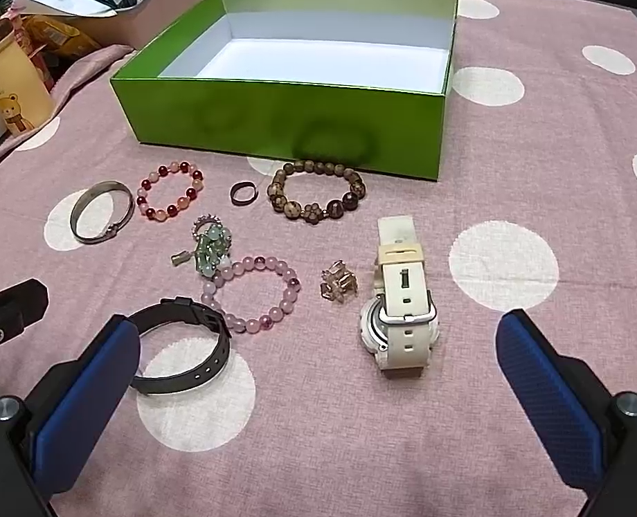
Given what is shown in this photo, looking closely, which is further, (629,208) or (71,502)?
(629,208)

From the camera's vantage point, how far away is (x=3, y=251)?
0.31 m

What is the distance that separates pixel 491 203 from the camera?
27.9 cm

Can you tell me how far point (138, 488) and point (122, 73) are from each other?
1.053 ft

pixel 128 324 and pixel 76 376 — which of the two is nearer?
pixel 76 376

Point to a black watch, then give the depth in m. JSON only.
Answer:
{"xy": [187, 309], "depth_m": 0.243}

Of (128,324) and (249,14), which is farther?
(249,14)

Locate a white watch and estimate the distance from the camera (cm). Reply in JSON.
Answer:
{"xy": [399, 326], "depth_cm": 18.4}

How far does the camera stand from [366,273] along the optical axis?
262 millimetres

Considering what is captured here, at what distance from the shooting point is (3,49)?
0.34 m

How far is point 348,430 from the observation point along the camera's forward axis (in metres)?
0.21

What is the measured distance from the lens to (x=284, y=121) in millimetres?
291

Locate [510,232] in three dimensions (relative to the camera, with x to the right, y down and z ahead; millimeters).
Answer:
(128, -14, 264)

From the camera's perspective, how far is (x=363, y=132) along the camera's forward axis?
280 mm

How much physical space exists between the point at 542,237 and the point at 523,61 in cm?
23.8

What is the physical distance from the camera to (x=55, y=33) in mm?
426

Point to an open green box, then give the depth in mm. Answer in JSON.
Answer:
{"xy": [284, 122], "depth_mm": 293}

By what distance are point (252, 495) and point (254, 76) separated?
0.38 meters

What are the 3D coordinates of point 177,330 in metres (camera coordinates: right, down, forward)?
(-0.086, 0.046, 0.252)

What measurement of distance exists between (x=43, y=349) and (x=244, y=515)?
0.18 m
